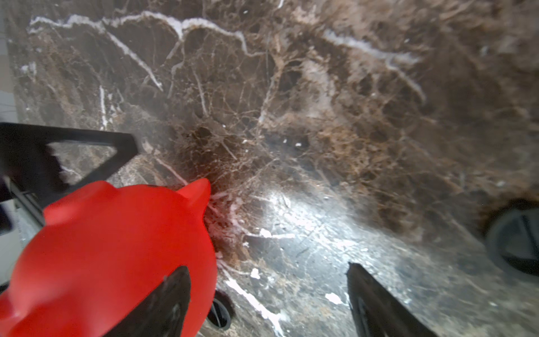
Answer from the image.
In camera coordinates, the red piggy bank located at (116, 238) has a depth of 9.8 cm.
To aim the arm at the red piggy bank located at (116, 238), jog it 8.0 cm left and 1.4 cm up.
